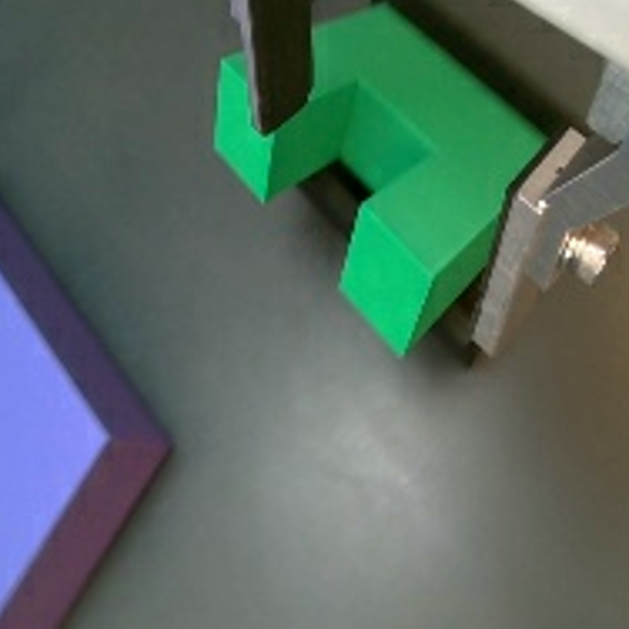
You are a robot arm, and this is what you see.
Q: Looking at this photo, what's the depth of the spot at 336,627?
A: 237 millimetres.
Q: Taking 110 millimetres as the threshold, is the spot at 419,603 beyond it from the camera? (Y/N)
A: Y.
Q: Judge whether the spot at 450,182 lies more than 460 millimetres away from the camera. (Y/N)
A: N.
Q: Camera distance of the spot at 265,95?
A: 161 millimetres.
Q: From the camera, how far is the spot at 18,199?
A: 333 millimetres.
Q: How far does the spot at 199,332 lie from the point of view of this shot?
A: 282 millimetres.
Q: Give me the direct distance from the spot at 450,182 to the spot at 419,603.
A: 138 millimetres.
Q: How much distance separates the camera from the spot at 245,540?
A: 255 millimetres.
